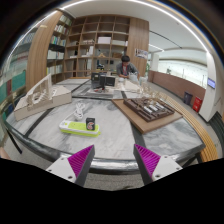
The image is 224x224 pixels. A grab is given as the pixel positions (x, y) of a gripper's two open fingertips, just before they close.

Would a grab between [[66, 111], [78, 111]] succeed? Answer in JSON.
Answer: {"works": false, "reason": "finger_hits_object"}

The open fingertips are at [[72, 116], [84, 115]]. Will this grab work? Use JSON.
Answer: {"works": false, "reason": "slips"}

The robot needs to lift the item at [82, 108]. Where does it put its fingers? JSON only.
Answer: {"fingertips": [[74, 110], [84, 110]]}

